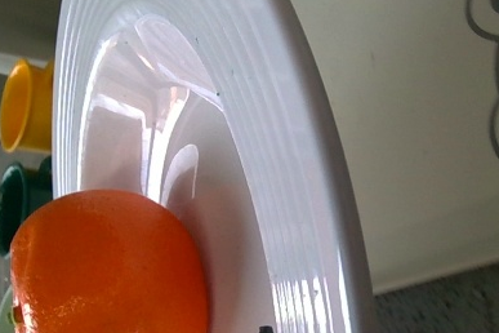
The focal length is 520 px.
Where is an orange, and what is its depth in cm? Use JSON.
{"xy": [105, 266], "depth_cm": 14.5}
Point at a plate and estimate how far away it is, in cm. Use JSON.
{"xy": [191, 103], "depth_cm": 16.2}
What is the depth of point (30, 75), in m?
0.391
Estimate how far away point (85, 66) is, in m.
0.177
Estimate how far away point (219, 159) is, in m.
0.155
